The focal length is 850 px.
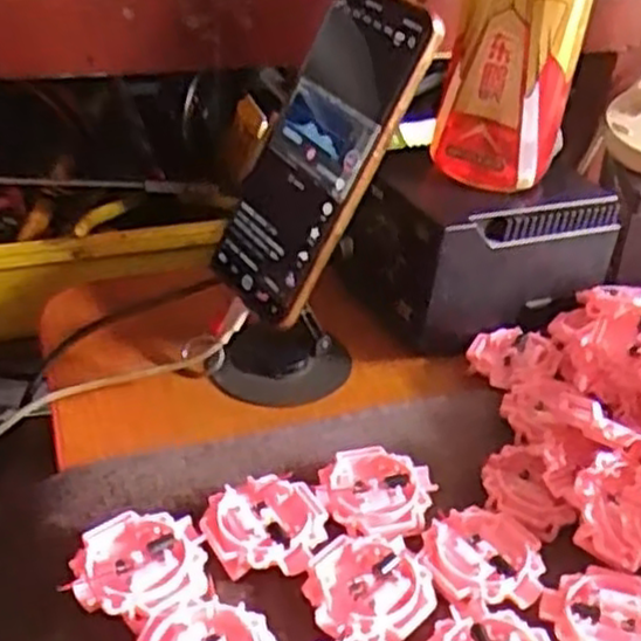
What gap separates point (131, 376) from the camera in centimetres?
46.9

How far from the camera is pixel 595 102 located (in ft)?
2.09

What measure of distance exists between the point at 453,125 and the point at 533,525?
0.781ft

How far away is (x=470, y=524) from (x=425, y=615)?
0.06 meters

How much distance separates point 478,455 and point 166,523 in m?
0.16

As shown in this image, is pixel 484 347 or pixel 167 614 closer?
pixel 167 614

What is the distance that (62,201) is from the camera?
629mm

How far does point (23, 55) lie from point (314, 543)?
12.03 inches

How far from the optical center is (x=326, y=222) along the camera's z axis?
41.7 cm

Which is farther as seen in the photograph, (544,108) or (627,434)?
(544,108)

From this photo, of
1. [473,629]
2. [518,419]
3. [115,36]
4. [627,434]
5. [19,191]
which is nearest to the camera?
[473,629]

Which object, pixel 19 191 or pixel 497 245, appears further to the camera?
pixel 19 191

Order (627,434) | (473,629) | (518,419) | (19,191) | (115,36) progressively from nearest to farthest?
(473,629) → (627,434) → (518,419) → (115,36) → (19,191)

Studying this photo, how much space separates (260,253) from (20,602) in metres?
0.21

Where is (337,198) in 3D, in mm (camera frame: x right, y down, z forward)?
(9, -58, 415)

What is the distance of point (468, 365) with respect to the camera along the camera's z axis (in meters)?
0.50

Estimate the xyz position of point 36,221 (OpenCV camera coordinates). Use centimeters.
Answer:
(-20.1, -6.9, 62.7)

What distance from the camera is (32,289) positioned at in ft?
1.92

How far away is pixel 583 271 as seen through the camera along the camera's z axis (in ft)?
1.73

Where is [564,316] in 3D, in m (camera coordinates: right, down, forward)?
(0.151, -0.002, 0.521)

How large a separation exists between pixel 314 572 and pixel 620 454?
15.4 centimetres

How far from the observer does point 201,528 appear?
1.209 ft

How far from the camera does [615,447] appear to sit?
38.6 centimetres
